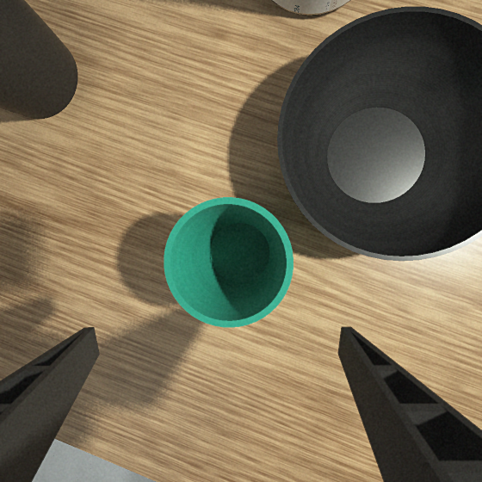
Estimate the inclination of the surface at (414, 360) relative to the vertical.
Approximately 90 degrees.

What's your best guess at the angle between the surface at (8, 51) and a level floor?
Approximately 88 degrees.

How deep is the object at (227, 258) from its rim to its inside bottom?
Approximately 5.2 cm.

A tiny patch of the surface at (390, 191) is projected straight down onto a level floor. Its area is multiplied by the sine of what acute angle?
Approximately 90 degrees.

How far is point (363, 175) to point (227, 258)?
Approximately 8.7 cm.

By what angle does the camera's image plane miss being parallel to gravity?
Approximately 85 degrees.

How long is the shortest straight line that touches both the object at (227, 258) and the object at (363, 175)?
Approximately 1.4 cm.

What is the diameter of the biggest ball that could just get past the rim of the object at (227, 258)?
Approximately 4.5 cm.

